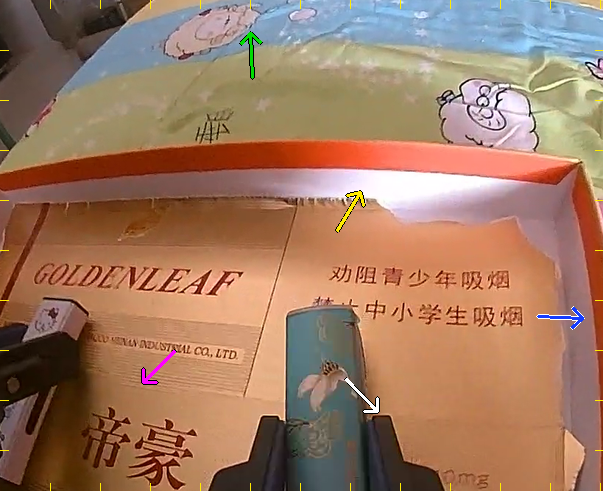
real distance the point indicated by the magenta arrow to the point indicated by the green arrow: 27 cm.
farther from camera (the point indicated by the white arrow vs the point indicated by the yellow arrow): The point indicated by the yellow arrow.
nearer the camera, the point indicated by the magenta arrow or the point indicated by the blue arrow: The point indicated by the blue arrow.
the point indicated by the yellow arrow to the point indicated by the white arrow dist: 9 cm.
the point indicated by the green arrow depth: 32 cm.
